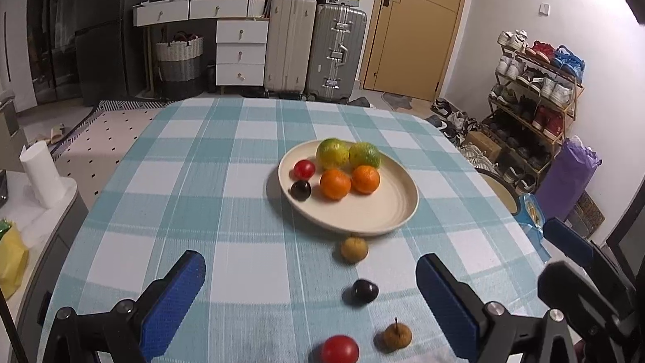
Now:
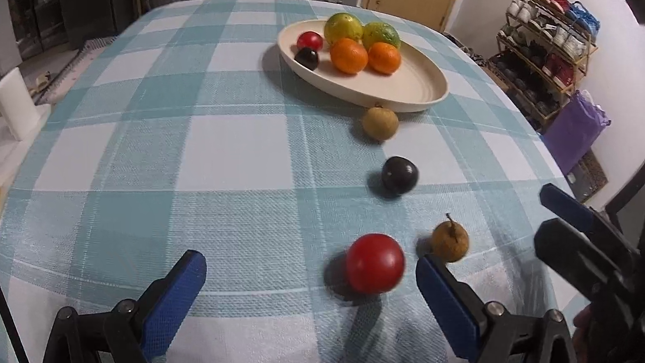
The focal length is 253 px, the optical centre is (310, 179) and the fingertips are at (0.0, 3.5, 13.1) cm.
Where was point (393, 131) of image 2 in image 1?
[364, 255]
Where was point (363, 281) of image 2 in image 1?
out of view
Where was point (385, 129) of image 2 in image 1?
[358, 255]
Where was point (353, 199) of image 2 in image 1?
[331, 309]
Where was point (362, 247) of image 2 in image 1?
[331, 343]
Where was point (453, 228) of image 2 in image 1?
[397, 329]
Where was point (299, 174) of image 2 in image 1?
[294, 291]
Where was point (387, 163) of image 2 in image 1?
[355, 283]
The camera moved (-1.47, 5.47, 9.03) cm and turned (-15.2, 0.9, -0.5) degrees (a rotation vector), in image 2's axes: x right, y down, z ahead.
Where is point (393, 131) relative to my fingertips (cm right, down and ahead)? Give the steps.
In image 1: (364, 255)
Lens distortion: too large to triangulate
Depth ≈ 20.9 cm
Right of the camera ≈ 7.2 cm
Down from the camera ≈ -4.2 cm
Offset = (right, down, depth) − fingertips = (7.2, -4.2, 20.9) − (0.0, 3.5, 13.1) = (7.2, -7.7, 7.8) cm
Between the fingers? no
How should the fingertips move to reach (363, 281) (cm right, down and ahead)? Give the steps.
In image 1: out of view, so can't triangulate
Depth ≈ 12.5 cm
Right of the camera ≈ 2.8 cm
Down from the camera ≈ 5.4 cm
Offset = (right, down, depth) − fingertips = (2.8, 5.4, 12.5) − (0.0, 3.5, 13.1) = (2.8, 1.9, -0.6) cm
Between the fingers? maybe
